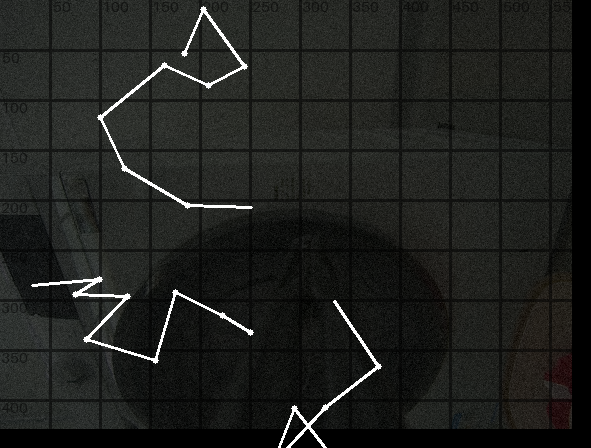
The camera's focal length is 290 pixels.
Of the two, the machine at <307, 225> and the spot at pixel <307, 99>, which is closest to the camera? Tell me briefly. The machine at <307, 225>, I think.
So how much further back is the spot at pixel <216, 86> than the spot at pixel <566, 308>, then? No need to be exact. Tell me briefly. My estimate is 57 centimeters.
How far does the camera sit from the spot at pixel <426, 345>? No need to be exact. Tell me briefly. I'd estimate 41 centimeters.
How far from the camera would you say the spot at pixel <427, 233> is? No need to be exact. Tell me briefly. Approximately 39 centimeters.
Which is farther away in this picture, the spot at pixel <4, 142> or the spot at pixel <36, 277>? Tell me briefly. The spot at pixel <4, 142> is further away.
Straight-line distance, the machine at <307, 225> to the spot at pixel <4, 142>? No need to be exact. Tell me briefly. The distance is about 101 centimeters.
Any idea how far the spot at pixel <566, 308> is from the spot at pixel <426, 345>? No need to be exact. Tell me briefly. Best guess: 19 centimeters.
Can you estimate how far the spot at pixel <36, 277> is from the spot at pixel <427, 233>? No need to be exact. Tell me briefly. ~57 centimeters
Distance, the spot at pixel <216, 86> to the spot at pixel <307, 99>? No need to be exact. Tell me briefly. That's roughly 26 centimeters.
